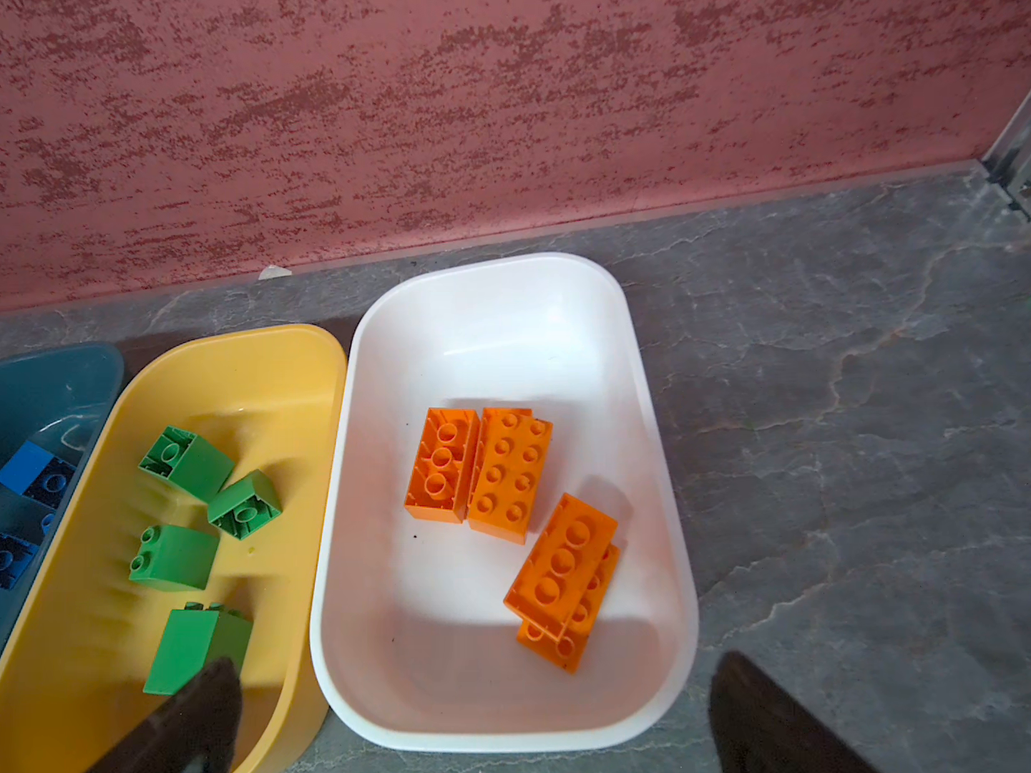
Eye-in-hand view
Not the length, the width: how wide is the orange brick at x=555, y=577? about 0.032 meters
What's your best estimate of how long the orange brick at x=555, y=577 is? about 0.062 meters
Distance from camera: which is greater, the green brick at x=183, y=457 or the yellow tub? the yellow tub
